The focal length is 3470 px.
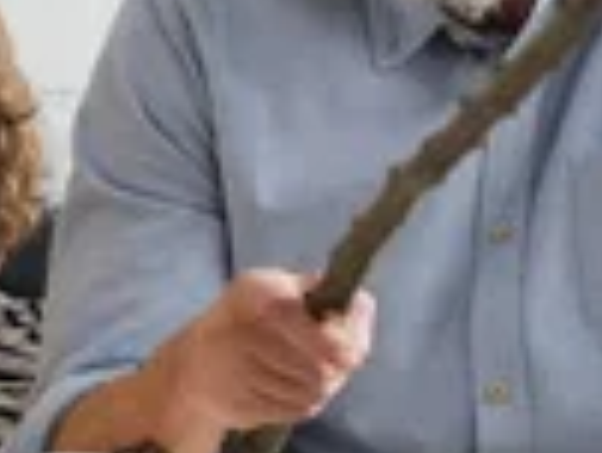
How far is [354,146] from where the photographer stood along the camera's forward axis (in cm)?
156

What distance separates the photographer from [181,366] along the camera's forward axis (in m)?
1.21

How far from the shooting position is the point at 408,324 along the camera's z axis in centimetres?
154

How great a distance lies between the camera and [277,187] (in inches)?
61.4

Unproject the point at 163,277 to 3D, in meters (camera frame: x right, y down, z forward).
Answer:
(-0.06, 0.02, 1.53)

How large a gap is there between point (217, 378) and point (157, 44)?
0.49 metres

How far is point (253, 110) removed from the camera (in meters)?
1.57

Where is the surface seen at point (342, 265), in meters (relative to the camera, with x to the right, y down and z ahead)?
(0.01, 0.01, 0.52)

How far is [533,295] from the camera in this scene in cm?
151

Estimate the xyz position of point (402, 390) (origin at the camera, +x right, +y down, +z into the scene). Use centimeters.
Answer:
(4, 7, 155)

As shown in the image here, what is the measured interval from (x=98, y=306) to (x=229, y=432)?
0.98 feet

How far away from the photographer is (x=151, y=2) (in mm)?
1627

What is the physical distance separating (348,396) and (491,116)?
3.78 ft

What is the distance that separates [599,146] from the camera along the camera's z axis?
1538 millimetres

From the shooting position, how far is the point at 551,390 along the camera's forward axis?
1517 mm
